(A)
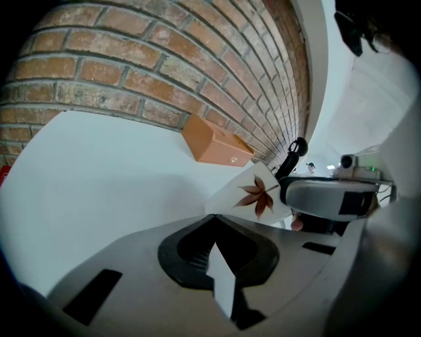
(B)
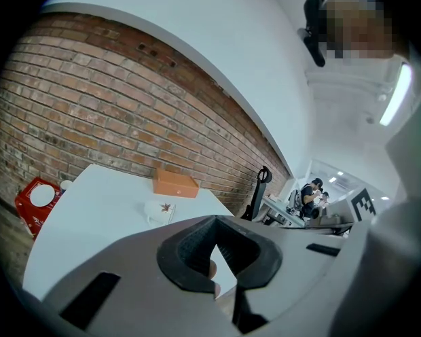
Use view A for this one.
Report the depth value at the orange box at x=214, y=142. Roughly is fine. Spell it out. Two hundred seventeen millimetres.
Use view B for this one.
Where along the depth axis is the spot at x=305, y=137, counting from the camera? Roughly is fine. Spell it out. One thousand five hundred four millimetres.
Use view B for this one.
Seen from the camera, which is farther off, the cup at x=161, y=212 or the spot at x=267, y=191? The spot at x=267, y=191.
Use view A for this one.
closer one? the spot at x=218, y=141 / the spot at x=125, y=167 The spot at x=125, y=167.
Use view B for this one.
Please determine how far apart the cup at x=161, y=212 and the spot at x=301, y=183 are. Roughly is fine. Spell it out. Three thousand six hundred ninety millimetres.
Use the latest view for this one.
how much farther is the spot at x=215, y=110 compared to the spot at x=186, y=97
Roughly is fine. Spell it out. One hundred seventeen millimetres.
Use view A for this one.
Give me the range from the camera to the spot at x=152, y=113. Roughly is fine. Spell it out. Two hundred twenty-three millimetres.
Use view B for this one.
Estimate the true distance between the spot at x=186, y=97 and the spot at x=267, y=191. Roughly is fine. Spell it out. One thousand eight hundred nine millimetres.
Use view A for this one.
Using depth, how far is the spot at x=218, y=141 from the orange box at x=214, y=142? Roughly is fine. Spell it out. Thirteen millimetres.
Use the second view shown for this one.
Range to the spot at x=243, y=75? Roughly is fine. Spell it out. Four hundred fifty-two millimetres.
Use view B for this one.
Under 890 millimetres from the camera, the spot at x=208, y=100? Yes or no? Yes.
